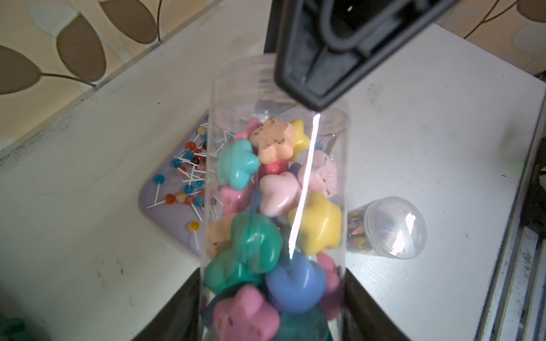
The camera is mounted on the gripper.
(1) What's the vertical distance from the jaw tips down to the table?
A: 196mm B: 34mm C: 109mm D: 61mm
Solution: A
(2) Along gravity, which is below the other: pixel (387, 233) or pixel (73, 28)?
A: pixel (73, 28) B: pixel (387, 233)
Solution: A
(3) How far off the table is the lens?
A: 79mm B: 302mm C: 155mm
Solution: B
